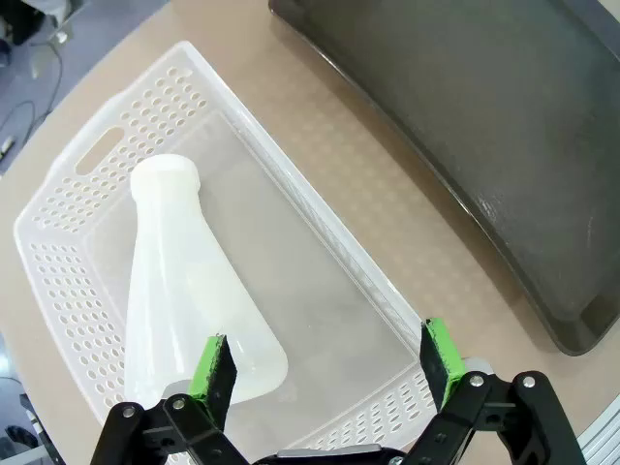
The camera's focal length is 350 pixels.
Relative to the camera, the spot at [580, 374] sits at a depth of 21.9 centimeters.
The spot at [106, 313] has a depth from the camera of 26.2 centimeters.
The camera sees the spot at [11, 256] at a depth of 30.9 centimeters.
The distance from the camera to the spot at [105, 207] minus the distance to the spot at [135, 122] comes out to 3.8 centimeters.
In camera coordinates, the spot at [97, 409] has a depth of 19.0 centimeters.
